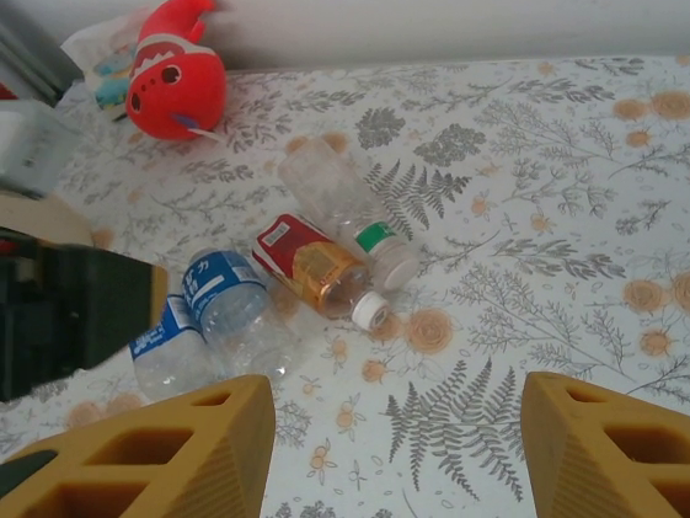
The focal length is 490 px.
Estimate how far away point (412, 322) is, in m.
0.419
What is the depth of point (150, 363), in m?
0.405
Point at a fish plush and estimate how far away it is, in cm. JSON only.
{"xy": [176, 99], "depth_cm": 55.3}
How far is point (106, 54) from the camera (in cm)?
64.9
